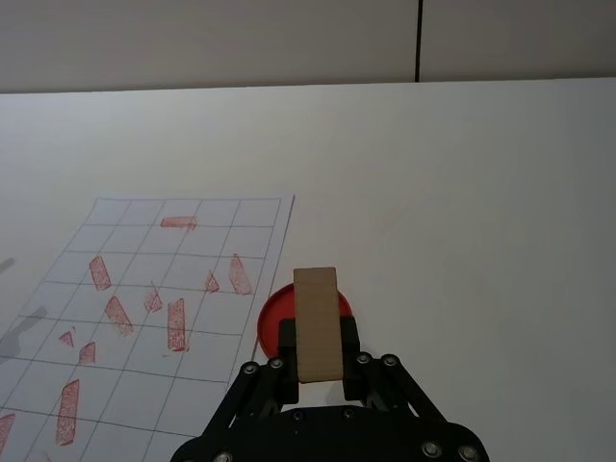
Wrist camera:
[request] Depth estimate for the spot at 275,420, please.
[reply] 113 millimetres
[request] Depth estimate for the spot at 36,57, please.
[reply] 513 millimetres
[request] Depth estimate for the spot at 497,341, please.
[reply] 237 millimetres
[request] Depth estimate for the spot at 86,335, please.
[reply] 284 millimetres
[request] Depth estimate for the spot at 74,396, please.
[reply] 255 millimetres
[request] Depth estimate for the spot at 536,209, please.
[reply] 292 millimetres
